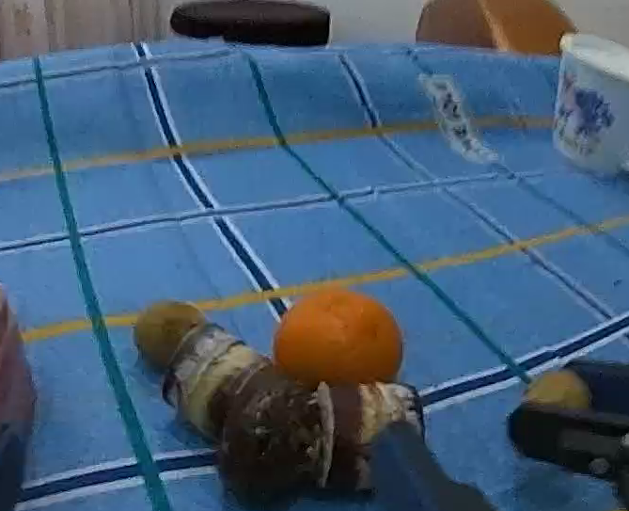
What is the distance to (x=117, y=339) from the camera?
22.3 centimetres

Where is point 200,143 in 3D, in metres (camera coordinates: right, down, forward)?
(-0.076, -0.077, 0.381)

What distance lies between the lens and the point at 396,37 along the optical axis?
7.966ft

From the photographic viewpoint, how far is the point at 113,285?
0.253 metres

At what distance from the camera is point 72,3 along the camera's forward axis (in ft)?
5.790

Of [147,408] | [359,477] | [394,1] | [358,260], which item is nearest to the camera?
[359,477]

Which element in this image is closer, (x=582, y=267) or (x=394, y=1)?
(x=582, y=267)

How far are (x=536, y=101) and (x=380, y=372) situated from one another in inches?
16.07

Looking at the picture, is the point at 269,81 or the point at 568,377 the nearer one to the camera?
the point at 568,377

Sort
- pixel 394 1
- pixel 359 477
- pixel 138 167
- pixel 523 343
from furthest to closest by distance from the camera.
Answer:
pixel 394 1, pixel 138 167, pixel 523 343, pixel 359 477

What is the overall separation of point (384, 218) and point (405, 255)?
0.128 feet

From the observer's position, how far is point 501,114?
48.5cm

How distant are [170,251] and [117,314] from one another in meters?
0.054

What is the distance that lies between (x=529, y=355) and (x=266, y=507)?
0.458 feet

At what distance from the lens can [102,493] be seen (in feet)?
0.528

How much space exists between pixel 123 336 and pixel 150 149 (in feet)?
0.588

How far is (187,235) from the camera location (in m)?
0.297

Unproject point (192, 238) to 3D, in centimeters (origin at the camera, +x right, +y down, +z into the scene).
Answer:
(-6.4, -0.9, 29.5)

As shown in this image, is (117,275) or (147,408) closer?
(147,408)

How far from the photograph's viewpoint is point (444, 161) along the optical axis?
41.6 centimetres

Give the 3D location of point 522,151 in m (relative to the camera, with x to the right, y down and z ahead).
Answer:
(0.180, -0.088, 0.463)

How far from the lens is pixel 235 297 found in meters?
0.255

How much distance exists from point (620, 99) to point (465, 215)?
0.199 meters
